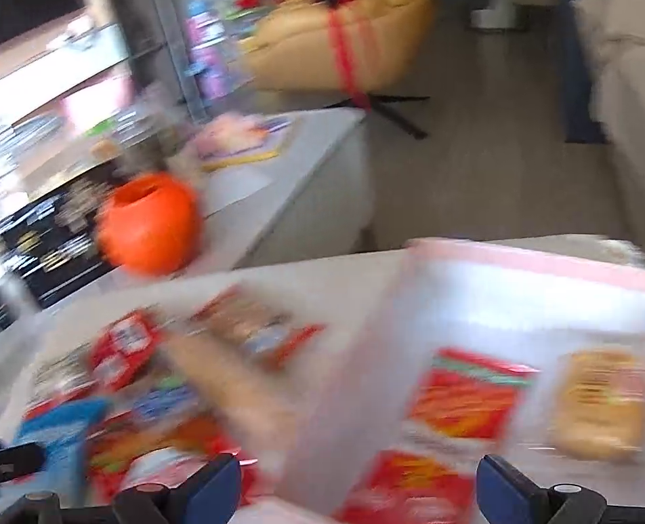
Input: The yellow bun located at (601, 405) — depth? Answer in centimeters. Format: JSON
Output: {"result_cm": 22.3}
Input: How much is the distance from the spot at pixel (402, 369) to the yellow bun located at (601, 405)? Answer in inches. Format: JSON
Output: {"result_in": 4.9}
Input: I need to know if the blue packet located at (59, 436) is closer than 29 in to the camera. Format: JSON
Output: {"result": true}
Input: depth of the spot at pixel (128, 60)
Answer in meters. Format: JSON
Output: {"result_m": 2.292}
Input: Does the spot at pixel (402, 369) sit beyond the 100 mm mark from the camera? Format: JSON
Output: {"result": true}
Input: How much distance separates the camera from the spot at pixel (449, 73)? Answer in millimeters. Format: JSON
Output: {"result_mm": 2643}
